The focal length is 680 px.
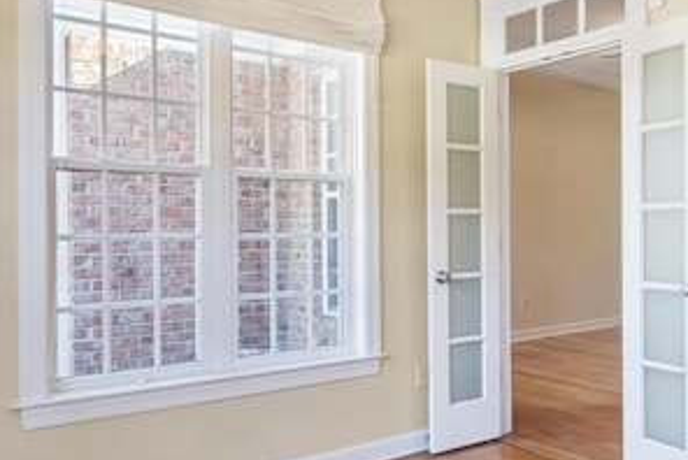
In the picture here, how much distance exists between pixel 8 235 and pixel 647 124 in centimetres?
270

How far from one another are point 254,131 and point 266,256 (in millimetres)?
624

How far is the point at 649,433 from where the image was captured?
2.97 meters

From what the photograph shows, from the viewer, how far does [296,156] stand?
3580 millimetres

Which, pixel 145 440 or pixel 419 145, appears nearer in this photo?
pixel 145 440

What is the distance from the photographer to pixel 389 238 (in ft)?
12.3

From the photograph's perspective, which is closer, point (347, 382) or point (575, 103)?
point (347, 382)

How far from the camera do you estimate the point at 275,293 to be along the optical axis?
11.6 ft

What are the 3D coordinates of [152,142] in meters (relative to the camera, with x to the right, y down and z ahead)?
(-0.82, -0.39, 3.21)

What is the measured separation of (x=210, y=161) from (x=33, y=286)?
34.9 inches

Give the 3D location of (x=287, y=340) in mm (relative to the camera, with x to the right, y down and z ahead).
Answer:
(-263, 562, 3577)

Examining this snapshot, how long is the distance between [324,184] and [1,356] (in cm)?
160

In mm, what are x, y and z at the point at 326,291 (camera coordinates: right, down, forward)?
(-68, 328, 3700)

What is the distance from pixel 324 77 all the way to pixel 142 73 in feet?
3.00

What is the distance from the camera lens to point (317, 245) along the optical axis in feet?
12.1

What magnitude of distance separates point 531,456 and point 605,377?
2.02m

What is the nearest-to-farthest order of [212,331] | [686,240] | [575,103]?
[686,240], [212,331], [575,103]

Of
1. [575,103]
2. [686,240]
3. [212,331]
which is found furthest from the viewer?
[575,103]

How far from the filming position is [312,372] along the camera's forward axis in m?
3.52

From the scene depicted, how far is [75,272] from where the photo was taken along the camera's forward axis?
10.1ft

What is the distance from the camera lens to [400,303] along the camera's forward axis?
3790mm

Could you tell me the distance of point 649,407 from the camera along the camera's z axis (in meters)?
2.98
